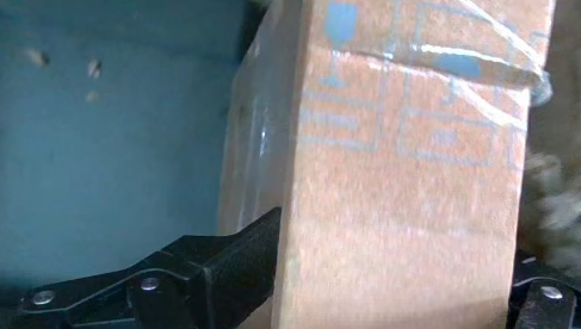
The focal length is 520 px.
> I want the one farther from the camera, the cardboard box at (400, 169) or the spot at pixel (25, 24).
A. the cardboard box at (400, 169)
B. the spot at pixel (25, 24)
B
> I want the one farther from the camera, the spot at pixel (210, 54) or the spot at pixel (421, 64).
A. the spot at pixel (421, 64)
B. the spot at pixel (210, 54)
B
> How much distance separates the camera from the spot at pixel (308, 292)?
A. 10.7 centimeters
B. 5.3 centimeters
A
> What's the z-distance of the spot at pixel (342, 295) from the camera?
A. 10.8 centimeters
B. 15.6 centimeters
A
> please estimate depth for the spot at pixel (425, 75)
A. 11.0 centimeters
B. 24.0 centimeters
A
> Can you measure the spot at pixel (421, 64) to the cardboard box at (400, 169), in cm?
2.3 centimeters
